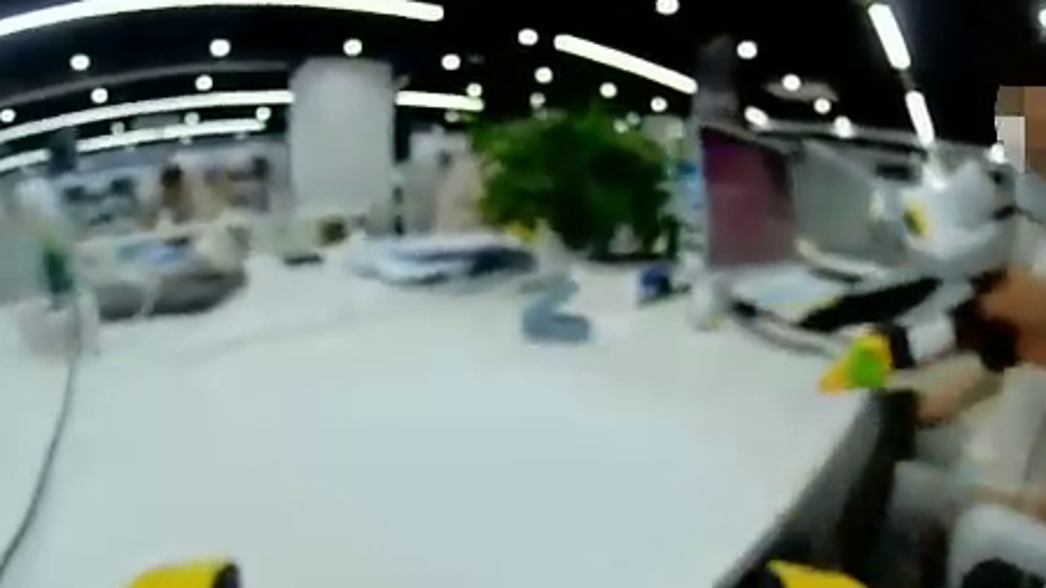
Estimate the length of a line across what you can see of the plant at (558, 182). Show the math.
True span ~ 26.7 cm
Endpoints: (484, 186), (666, 177)
Apparent span = sqrt((666 - 484)**2 + (186 - 177)**2) = 182 px
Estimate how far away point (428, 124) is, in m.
5.293
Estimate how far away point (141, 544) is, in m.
0.182
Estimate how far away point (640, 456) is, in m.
0.293
